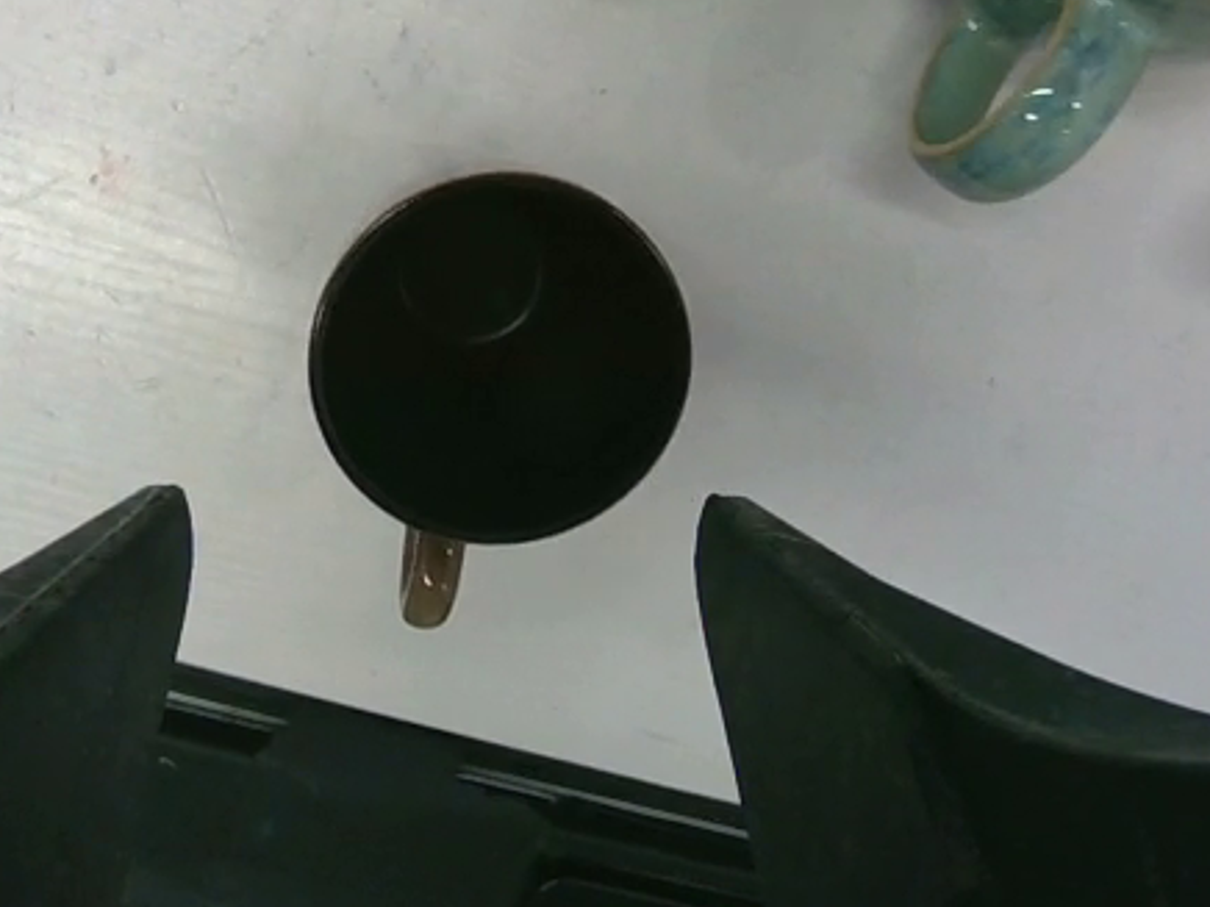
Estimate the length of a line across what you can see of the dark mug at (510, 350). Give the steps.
Actual size: about 6.4 cm
Endpoints: (343, 469), (655, 248)
Apparent size = sqrt((655 - 343)^2 + (469 - 248)^2) = 382 px
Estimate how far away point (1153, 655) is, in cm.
32.0
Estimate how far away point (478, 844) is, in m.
0.321
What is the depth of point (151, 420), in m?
0.273
